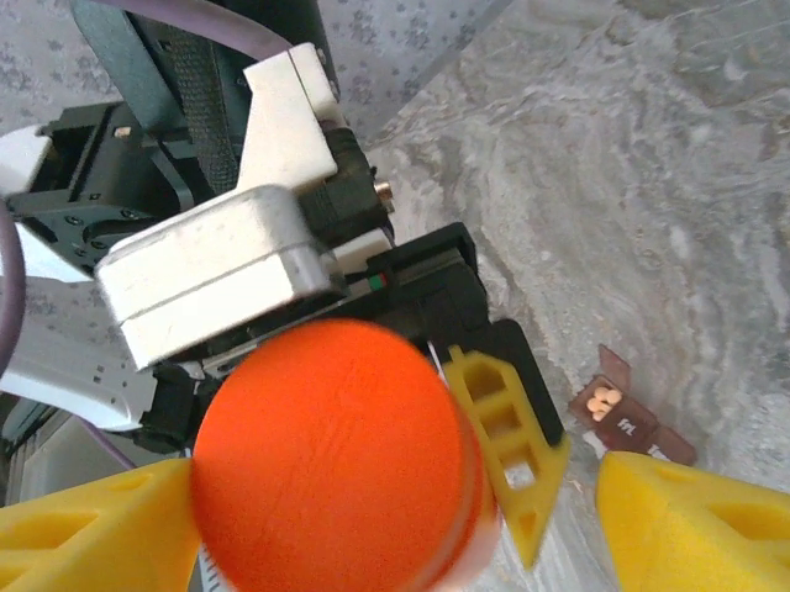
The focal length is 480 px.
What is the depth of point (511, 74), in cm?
60.2
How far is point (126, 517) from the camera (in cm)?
6.9
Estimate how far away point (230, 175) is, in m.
0.17
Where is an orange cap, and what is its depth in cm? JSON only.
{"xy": [338, 477], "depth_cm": 7.9}
